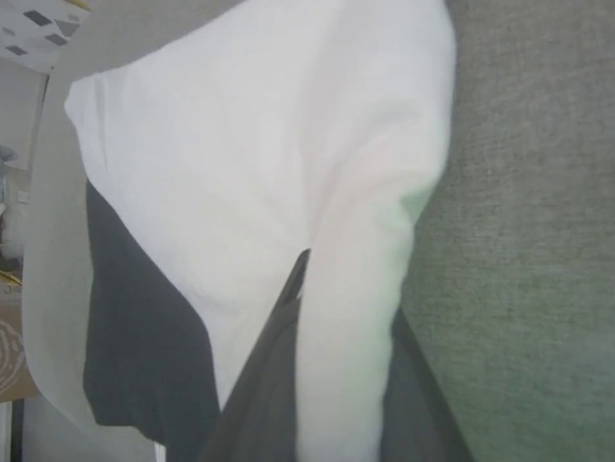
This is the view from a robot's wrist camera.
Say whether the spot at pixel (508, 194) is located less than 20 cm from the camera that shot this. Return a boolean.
true
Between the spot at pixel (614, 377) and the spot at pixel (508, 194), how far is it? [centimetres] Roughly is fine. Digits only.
5
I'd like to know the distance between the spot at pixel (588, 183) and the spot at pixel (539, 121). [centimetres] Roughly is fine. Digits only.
2
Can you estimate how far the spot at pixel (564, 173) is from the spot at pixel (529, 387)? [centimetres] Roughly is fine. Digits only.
6
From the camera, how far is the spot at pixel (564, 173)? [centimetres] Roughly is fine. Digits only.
8
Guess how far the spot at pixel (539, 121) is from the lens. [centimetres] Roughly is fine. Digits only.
8
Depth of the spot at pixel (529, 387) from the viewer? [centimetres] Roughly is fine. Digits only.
8
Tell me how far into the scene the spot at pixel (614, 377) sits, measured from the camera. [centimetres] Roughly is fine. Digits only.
7
